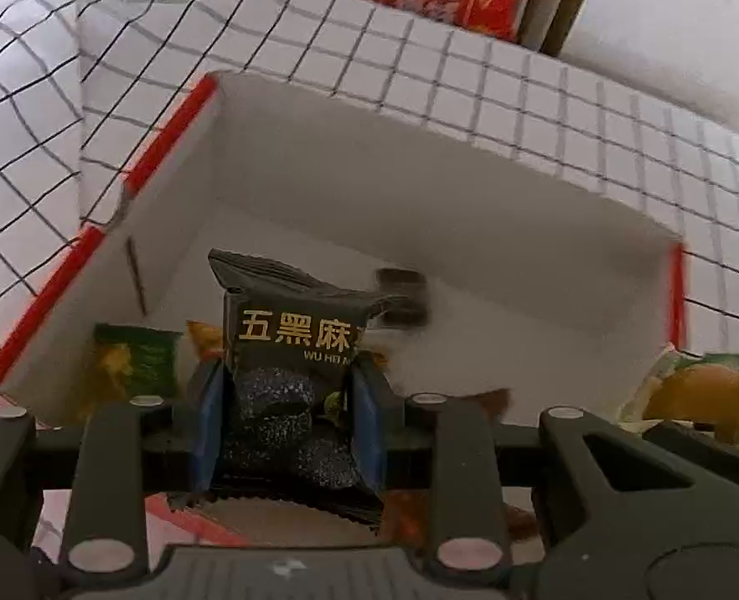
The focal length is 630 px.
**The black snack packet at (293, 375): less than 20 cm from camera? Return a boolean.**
True

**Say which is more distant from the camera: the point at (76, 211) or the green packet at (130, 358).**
The point at (76, 211)

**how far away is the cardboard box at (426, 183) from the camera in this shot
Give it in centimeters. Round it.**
33 cm

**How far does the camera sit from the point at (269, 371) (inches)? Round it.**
6 in

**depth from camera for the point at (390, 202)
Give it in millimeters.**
354 mm

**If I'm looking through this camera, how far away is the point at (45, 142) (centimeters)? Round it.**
39 cm

